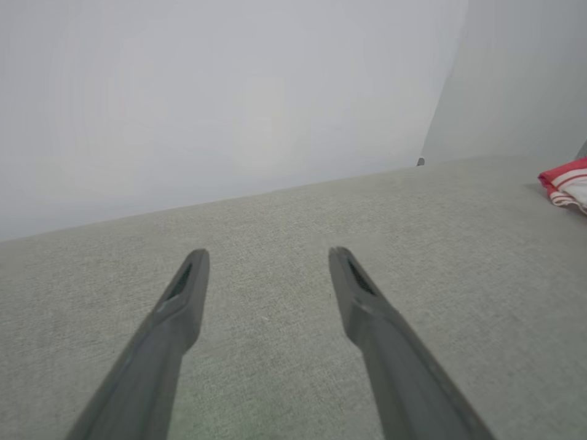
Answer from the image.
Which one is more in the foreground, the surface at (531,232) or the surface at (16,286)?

The surface at (16,286).

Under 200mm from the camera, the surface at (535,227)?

No.

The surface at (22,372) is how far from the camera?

~159mm.

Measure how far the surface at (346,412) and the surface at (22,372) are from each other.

~186mm.

